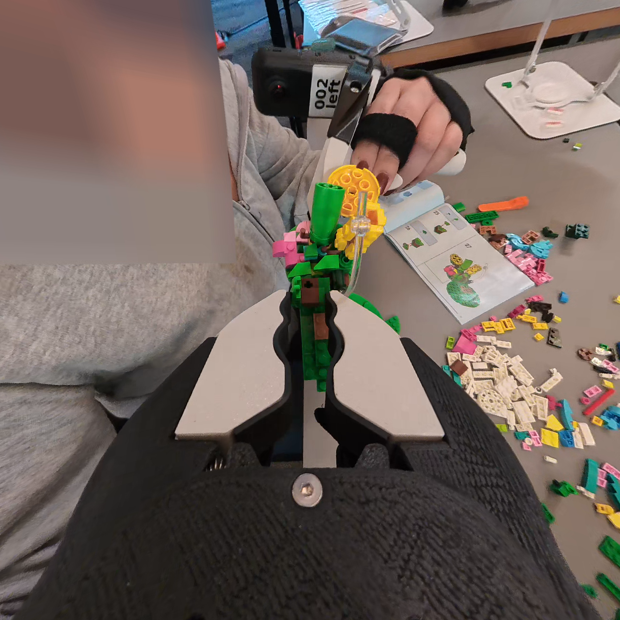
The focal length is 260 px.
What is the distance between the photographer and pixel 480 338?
1.171ft

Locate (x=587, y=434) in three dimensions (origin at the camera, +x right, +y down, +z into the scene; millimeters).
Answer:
(312, 140, 292)

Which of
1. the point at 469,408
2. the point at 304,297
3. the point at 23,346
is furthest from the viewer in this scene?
the point at 23,346

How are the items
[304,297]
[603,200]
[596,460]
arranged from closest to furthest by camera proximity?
[304,297], [596,460], [603,200]

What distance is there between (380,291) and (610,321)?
296 millimetres

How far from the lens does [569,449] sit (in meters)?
0.295

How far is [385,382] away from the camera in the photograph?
77mm

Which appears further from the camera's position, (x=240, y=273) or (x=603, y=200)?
(x=603, y=200)

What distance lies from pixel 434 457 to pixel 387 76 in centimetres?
27.8

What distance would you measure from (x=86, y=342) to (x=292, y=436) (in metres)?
0.392

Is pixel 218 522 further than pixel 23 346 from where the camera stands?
No

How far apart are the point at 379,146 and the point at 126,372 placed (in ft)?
0.912

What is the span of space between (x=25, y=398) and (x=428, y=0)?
1.141 m

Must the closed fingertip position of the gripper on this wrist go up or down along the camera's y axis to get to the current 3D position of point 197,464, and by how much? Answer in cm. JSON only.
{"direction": "down", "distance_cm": 4.3}

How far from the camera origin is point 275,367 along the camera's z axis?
0.270 ft

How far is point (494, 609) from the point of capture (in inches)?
1.46

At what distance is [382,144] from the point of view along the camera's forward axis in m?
0.170

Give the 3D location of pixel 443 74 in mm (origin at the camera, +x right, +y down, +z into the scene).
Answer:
(320, -566, 624)

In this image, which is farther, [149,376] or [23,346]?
[149,376]

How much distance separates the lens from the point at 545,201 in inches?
17.05

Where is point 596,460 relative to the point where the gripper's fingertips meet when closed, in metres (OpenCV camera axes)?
(0.316, 0.175, 0.142)

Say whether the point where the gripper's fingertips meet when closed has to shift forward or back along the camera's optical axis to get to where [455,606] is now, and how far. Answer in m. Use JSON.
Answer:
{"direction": "back", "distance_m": 0.107}

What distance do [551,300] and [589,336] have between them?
0.197ft

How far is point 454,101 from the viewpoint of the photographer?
187 millimetres

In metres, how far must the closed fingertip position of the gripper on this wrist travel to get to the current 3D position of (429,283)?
0.324

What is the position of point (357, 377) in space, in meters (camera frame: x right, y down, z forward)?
(0.014, 0.020, 0.079)

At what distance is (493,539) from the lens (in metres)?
0.044
